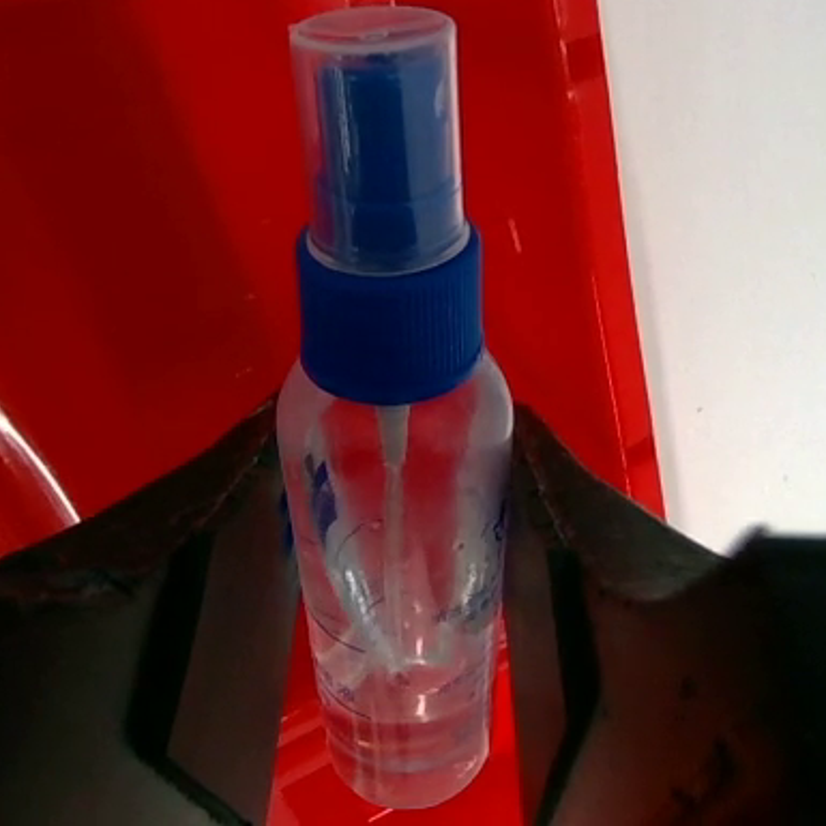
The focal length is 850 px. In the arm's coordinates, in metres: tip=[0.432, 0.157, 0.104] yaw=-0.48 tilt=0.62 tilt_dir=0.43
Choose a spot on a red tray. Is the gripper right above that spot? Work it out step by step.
Red tray: at (31, 181)
Spot straight below the gripper: (403, 413)
Error right in the picture ≈ -0.057 m
Error up in the picture ≈ 0.027 m
Picture right, in the arm's axes = (cos(yaw), sin(yaw)) = (cos(-0.48), sin(-0.48)) = (0.887, -0.462)
Picture up, in the arm's axes = (-sin(yaw), cos(yaw)) = (0.462, 0.887)
Move = error right · picture right + error up · picture up = -0.057 · (0.887, -0.462) + 0.027 · (0.462, 0.887) = (-0.038, 0.050) m
Goal = tip + move = (0.432, 0.157) + (-0.038, 0.050) = (0.394, 0.207) m
Length of the move = √((-0.038)² + 0.050²) = 0.063 m
Lined up (within 0.02 m)? 0.063 ≥ 0.02, so no
